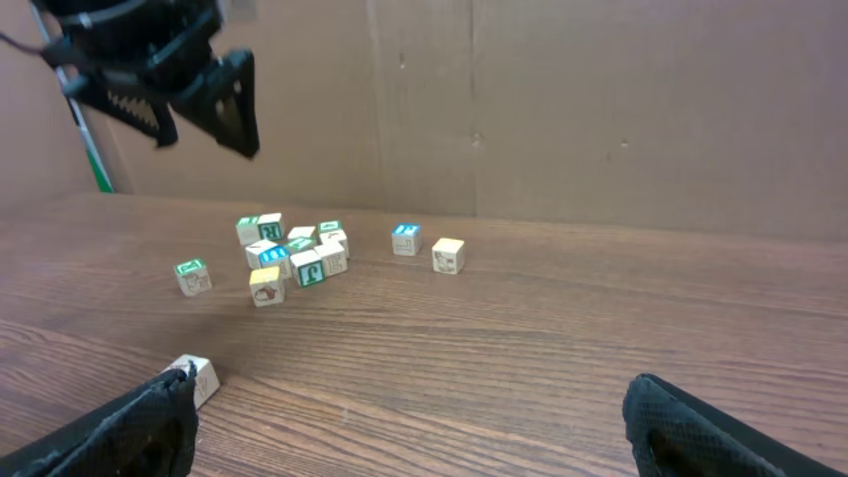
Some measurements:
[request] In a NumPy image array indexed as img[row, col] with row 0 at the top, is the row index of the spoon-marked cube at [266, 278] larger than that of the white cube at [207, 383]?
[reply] no
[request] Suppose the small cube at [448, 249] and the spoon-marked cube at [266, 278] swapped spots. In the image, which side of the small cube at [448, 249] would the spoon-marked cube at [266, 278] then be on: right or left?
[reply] right
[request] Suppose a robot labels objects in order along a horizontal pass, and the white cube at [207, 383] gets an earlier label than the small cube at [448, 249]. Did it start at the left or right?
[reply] left
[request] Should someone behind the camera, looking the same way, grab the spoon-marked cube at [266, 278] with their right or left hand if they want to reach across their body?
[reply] right
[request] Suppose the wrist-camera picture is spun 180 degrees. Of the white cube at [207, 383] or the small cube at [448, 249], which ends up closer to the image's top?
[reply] the white cube
